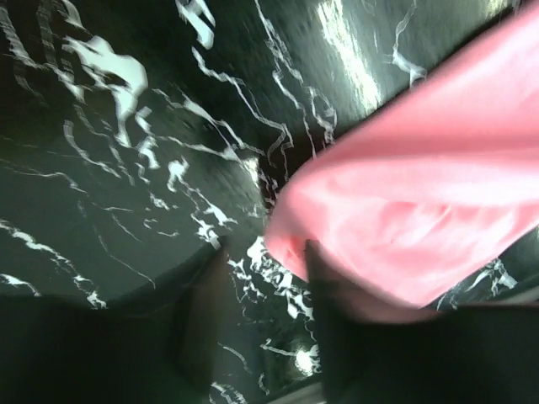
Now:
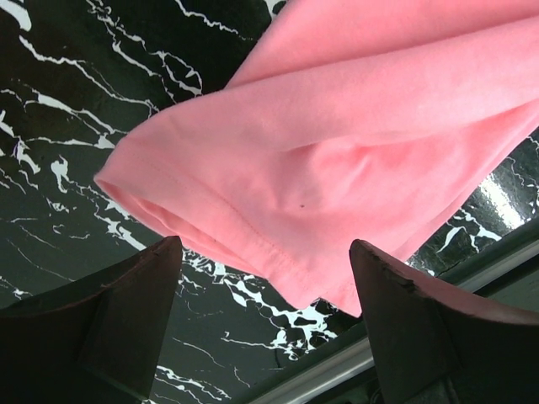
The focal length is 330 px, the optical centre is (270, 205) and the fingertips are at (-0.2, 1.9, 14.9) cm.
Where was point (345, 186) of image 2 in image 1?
[427, 230]
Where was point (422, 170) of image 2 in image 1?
[483, 226]
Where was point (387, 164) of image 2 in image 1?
[461, 218]
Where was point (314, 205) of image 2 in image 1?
[402, 241]
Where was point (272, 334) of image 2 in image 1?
[308, 346]
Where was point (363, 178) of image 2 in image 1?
[441, 226]
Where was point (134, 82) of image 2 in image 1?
[279, 110]
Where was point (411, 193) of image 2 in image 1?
[470, 243]
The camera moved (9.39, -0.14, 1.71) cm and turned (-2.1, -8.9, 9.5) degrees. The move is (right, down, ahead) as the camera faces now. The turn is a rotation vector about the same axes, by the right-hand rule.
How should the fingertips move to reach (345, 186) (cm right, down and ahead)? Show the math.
In image 1: (427, 230)
Lens distortion: small
With the camera's turn undone = (427, 230) rotated by (2.1, 8.9, -9.5) degrees = (496, 186)
Disparity in x = 496 - 345 = 151 px
Pixels from centre = 496 - 270 = 226 px
Depth = (focal length * move right - pixels from centre * move ahead) / disparity = (330 * 9.39 - 226 * 1.71) / 151 = (3098.7 - 386.46) / 151 = 2712.24 / 151 = 18.0 cm
Right of the camera = (x - centre x) * depth / focal length = (345 - 270) * 18.0 / 330 = 4.1 cm
Down from the camera = (y - centre y) * depth / focal length = (186 - 205) * 18.0 / 330 = -1.0 cm
From the fingertips = (right, down, depth) - fingertips = (4.1, -1.0, 18.0) - (-0.2, 1.9, 14.9) = (4.3, -2.9, 3.1) cm
Between the fingers? no
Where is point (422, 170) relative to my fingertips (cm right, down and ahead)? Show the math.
In image 1: (483, 226)
Lens distortion: small
With the camera's turn undone = (483, 226) rotated by (2.1, 8.9, -9.5) degrees = (564, 171)
Disparity in x = 564 - 422 = 142 px
Pixels from centre = 564 - 270 = 294 px
Depth = (focal length * move right - pixels from centre * move ahead) / disparity = (330 * 9.39 - 294 * 1.71) / 142 = (3098.7 - 502.74) / 142 = 2595.96 / 142 = 18.3 cm
Right of the camera = (x - centre x) * depth / focal length = (422 - 270) * 18.3 / 330 = 8.4 cm
Down from the camera = (y - centre y) * depth / focal length = (170 - 205) * 18.3 / 330 = -1.9 cm
From the fingertips = (right, down, depth) - fingertips = (8.4, -1.9, 18.3) - (-0.2, 1.9, 14.9) = (8.6, -3.8, 3.4) cm
Between the fingers? no
